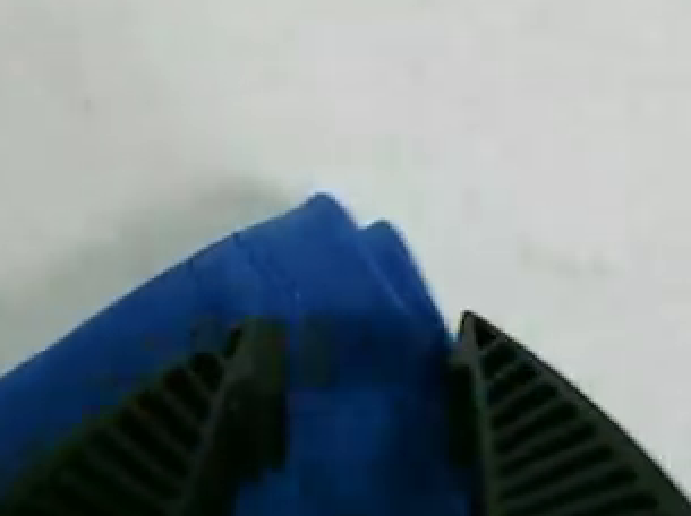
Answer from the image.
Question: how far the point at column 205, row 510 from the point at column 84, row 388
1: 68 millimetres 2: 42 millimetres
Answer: 2

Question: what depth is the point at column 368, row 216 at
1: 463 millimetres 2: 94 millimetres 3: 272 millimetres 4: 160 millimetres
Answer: 4

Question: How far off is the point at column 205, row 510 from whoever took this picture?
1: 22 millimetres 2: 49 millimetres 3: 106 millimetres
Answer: 3

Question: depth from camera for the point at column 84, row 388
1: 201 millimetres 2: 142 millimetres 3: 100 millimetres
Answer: 2

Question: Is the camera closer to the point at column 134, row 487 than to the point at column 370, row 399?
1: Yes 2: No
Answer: 1

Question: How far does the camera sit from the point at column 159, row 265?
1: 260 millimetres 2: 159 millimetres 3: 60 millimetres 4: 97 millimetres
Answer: 2

